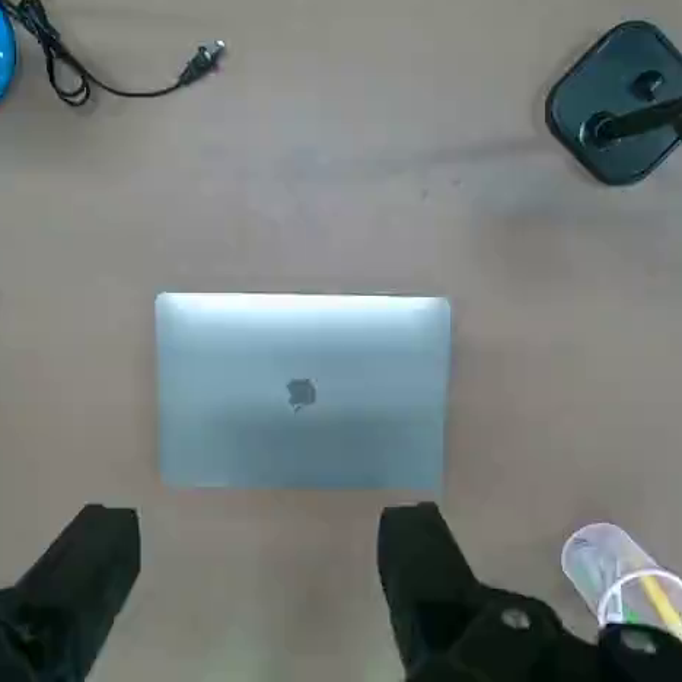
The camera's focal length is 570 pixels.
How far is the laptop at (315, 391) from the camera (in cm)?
60.0
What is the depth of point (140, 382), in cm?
60.8
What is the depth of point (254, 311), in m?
0.582
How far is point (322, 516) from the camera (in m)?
0.629
